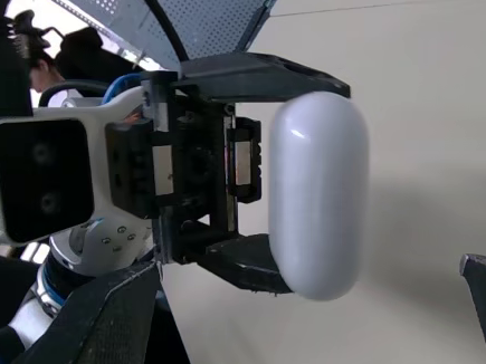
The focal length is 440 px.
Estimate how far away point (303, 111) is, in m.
0.11
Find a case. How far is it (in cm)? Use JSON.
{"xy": [320, 194], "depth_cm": 10.5}
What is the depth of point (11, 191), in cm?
14.1
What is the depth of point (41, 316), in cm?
32.9
